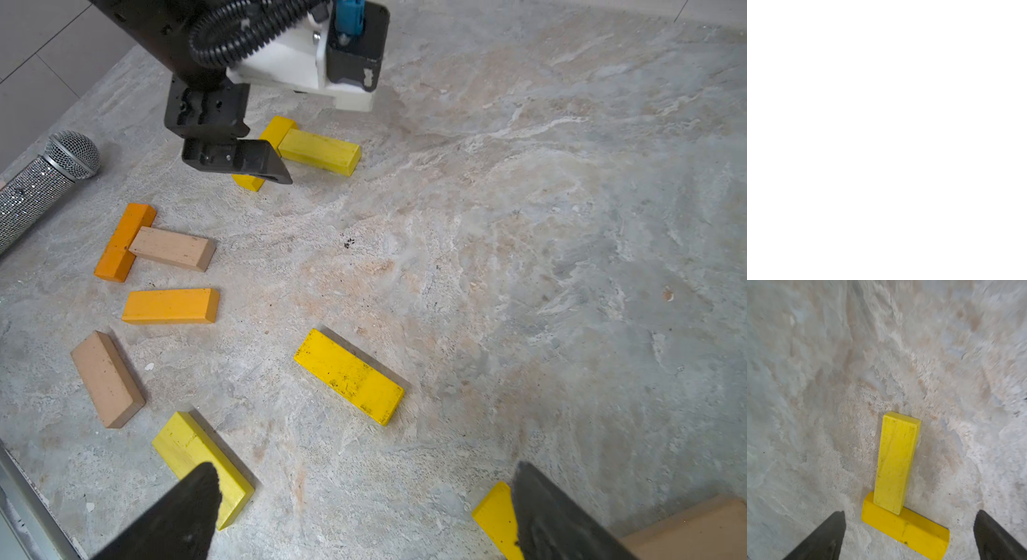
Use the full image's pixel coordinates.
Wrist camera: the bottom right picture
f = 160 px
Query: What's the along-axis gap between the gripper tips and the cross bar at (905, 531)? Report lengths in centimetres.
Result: 2.6 cm
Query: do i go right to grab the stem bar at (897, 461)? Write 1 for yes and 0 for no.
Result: 0
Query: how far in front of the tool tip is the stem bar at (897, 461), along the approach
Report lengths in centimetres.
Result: 3.7 cm
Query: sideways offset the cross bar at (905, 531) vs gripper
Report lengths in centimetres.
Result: 0.4 cm left
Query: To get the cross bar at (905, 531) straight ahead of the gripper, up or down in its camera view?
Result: down
